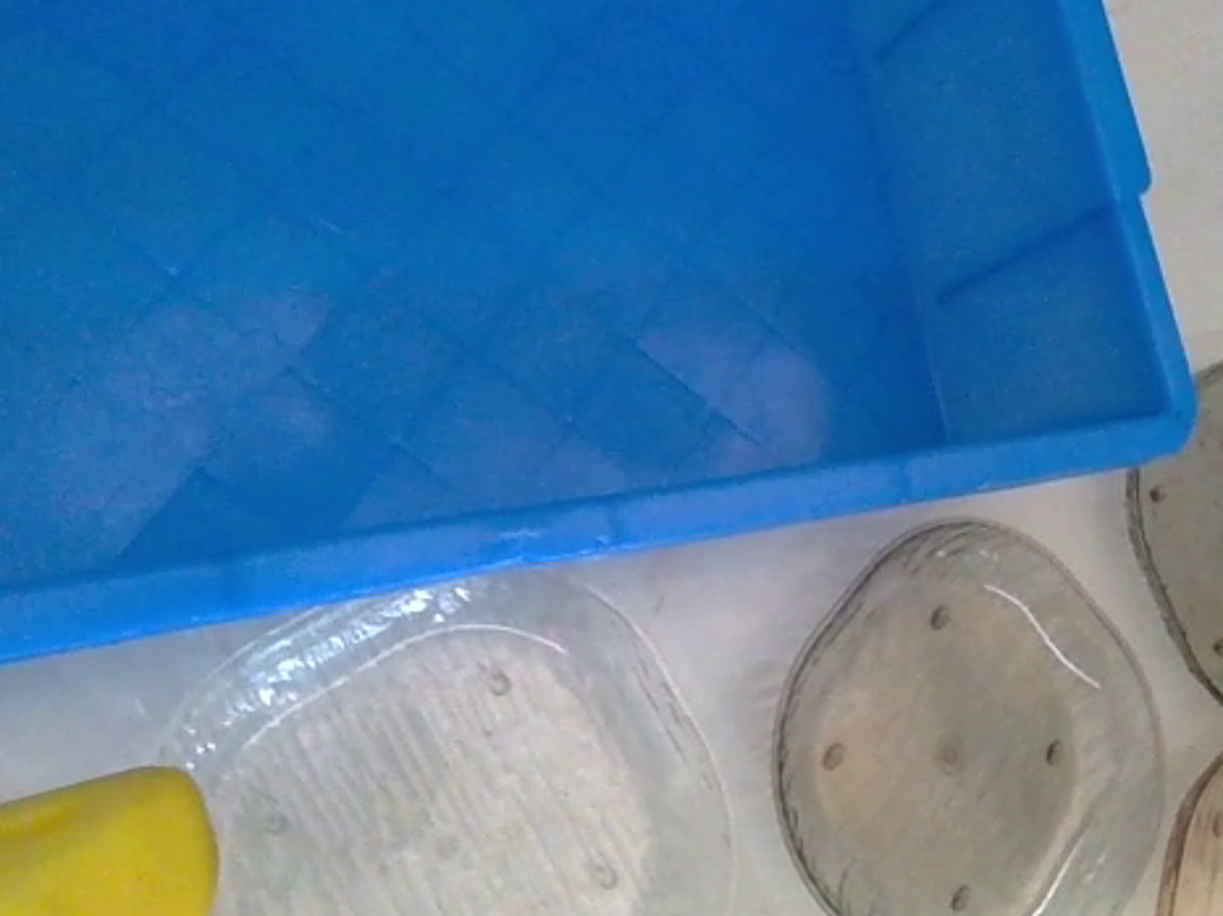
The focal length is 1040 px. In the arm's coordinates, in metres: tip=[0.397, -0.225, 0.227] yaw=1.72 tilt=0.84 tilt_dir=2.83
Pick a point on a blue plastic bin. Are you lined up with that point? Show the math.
Blue plastic bin: pixel (387, 198)
Where the gripper would land, going straight down: (381, 766)
Gap right in the image: about -0.013 m
Gap up in the image: about 0.159 m
Image right, in the arm's axes = (cos(yaw), sin(yaw)) = (cos(1.72), sin(1.72)) = (-0.149, 0.989)
Image up, in the arm's axes = (-sin(yaw), cos(yaw)) = (-0.989, -0.149)
Move = gap right * image right + gap up * image up = -0.013 * (-0.149, 0.989) + 0.159 * (-0.989, -0.149) = (-0.155, -0.037) m
Goal = tip + move = (0.397, -0.225) + (-0.155, -0.037) = (0.242, -0.262) m
Length of the move = sqrt((-0.155)^2 + (-0.037)^2) = 0.159 m
Lined up (within 0.02 m)? 0.159 >= 0.02, so no
